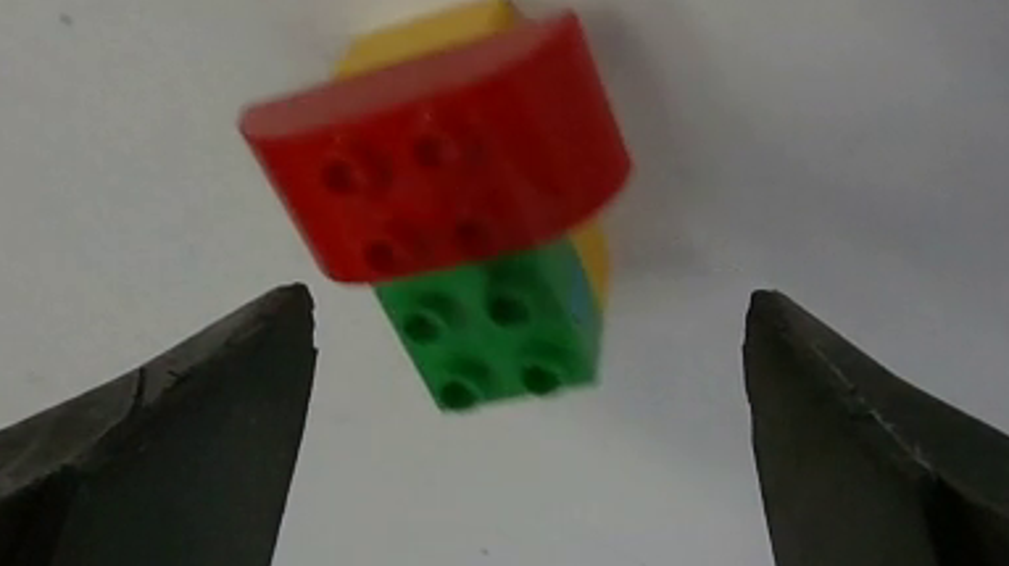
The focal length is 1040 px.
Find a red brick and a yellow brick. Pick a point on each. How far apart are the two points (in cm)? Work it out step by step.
Red brick: at (441, 167), depth ≈ 16.5 cm
Yellow brick: at (436, 35), depth ≈ 18.7 cm
Difference in the image plane ≈ 2.4 cm
Depth difference = 18.7 - 16.5 = 2.2 cm
Distance = √(difference in the image plane² + depth difference²) = √(2.4² + 2.2²) = 3.3 cm
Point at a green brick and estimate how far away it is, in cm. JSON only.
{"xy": [493, 325], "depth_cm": 17.8}
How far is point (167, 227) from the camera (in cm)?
22.7
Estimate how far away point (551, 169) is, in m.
0.168
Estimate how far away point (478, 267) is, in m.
0.176
